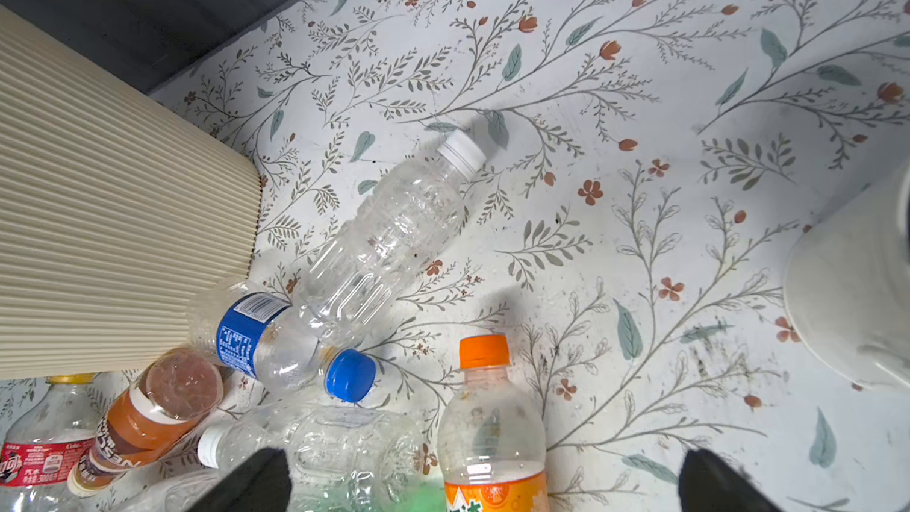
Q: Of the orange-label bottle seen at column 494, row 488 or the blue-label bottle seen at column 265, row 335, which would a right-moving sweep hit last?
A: The orange-label bottle.
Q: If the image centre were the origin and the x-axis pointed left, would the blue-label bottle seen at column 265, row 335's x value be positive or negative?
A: Positive.
